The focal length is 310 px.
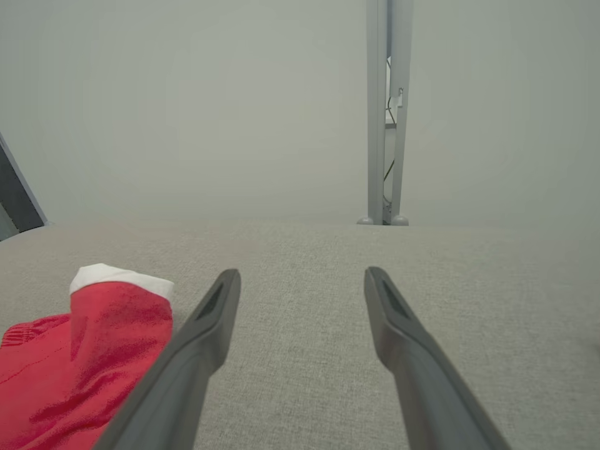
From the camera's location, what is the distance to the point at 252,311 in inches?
10.12

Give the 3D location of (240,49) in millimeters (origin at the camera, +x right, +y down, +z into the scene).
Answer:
(-113, -336, 615)

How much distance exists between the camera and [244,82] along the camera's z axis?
0.638 meters

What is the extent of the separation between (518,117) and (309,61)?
15.21 inches

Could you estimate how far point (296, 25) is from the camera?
1.898 ft

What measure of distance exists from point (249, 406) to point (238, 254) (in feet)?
0.644

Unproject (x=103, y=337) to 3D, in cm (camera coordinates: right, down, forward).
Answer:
(-12.0, 6.8, 18.0)

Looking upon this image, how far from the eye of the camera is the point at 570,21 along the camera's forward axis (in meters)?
0.475

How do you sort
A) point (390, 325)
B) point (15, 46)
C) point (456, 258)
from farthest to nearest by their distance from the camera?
point (15, 46) > point (456, 258) > point (390, 325)

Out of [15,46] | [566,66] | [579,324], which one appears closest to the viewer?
[579,324]

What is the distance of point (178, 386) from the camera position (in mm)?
62

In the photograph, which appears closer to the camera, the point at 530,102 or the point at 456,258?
the point at 456,258

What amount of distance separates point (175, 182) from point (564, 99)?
79.9cm

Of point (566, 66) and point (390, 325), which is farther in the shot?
point (566, 66)

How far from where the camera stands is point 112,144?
30.03 inches

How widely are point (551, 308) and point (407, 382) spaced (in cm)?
23.8

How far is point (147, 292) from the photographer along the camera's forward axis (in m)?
0.215

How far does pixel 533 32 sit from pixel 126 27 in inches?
29.12

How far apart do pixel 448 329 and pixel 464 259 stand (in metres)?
0.110

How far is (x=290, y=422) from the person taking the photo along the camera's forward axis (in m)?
0.169

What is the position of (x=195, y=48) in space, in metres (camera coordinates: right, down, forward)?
(-0.206, -0.348, 0.632)

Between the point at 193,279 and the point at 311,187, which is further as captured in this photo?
the point at 311,187

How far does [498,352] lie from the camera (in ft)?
0.651
